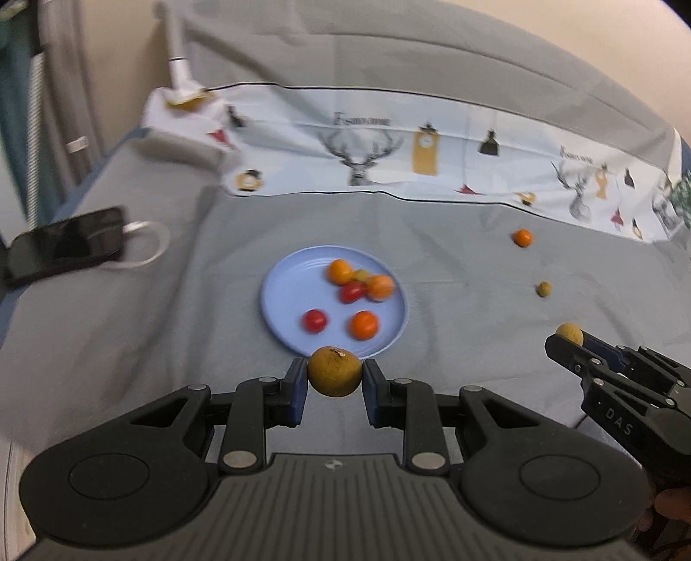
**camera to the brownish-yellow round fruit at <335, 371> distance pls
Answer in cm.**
13 centimetres

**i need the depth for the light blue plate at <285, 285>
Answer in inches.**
18 inches

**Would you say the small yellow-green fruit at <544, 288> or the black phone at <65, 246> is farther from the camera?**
the small yellow-green fruit

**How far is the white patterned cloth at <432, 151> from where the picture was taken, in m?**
0.67 metres

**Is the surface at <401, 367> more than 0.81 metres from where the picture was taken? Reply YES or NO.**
NO

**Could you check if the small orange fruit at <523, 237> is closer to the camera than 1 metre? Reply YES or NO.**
YES

